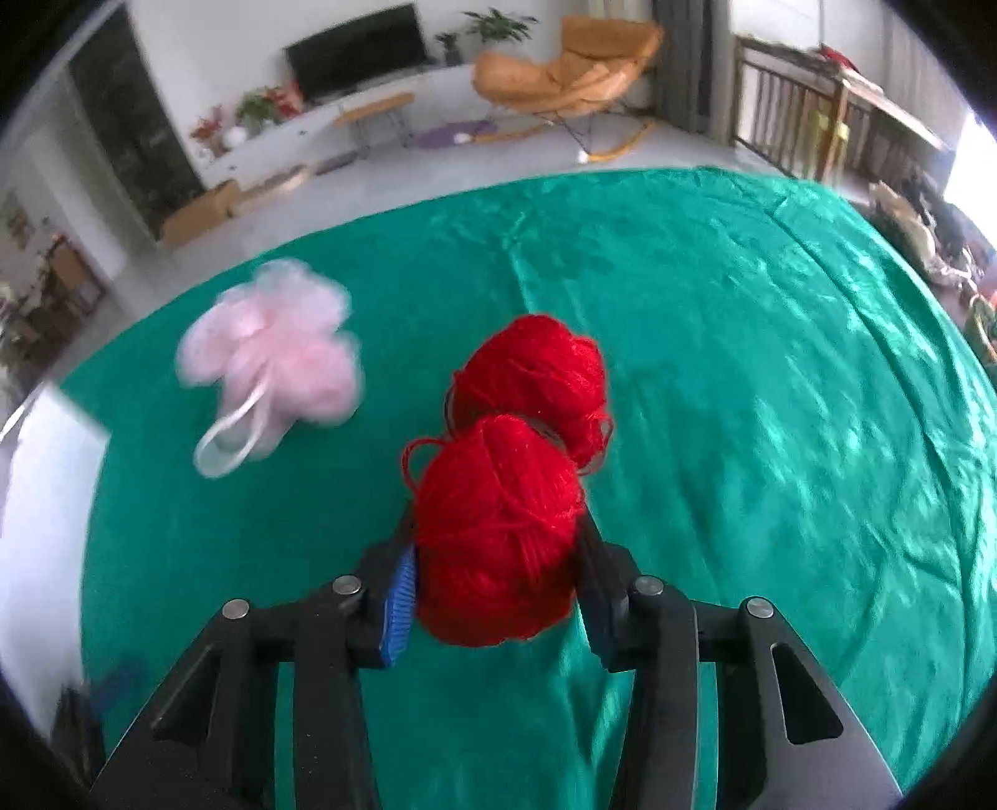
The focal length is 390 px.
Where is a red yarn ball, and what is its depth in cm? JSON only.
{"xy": [534, 369], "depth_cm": 11.9}
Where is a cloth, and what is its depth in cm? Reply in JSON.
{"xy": [801, 451], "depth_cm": 14.7}
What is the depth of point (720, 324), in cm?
19.3
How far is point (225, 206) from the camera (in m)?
1.846
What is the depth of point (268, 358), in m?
0.160
